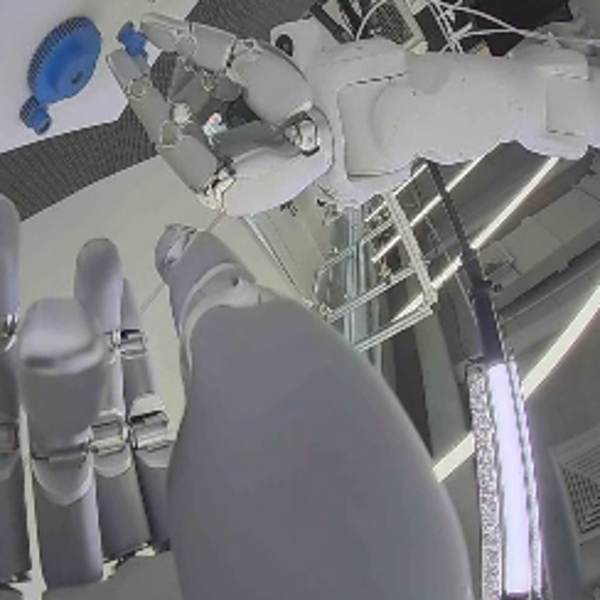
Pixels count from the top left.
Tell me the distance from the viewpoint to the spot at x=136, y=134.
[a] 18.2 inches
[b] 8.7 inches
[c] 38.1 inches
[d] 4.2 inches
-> a
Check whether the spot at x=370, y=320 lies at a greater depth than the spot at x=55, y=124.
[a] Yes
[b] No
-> a
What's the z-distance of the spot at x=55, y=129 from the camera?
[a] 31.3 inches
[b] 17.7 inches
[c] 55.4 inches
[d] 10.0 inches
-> d
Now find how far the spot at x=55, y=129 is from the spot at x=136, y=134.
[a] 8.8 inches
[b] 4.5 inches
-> a
